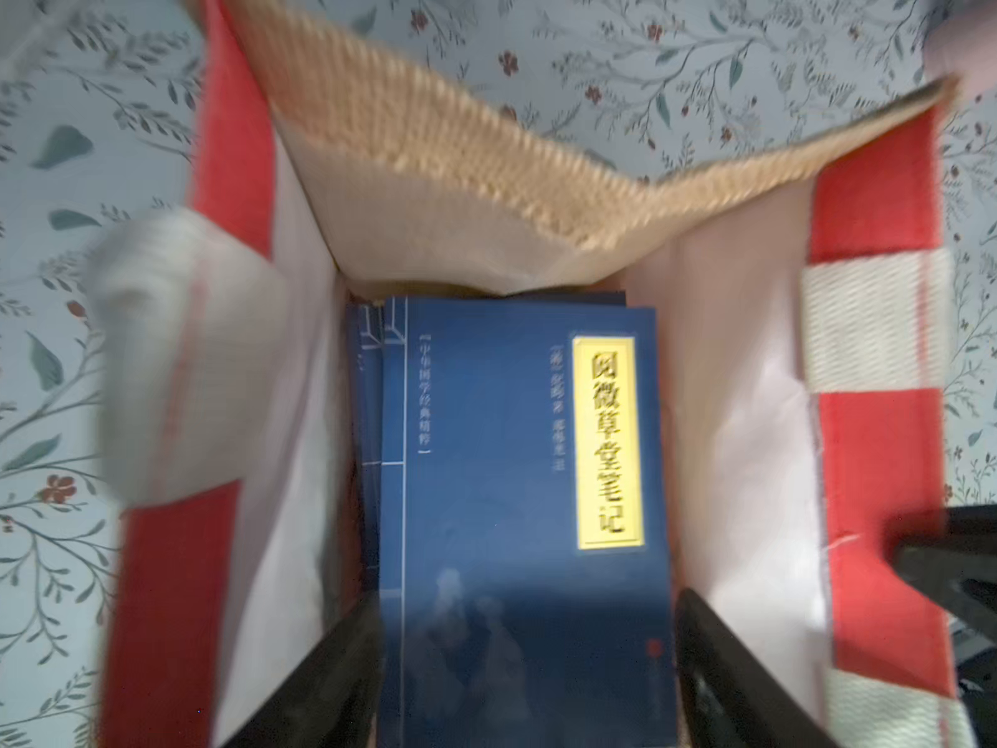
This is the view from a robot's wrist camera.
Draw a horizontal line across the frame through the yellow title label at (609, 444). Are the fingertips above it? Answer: No.
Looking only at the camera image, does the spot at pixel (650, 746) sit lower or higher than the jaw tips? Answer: The spot at pixel (650, 746) is lower in the camera image.
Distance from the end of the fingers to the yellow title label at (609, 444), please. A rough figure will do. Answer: 9 cm from the fingertips.
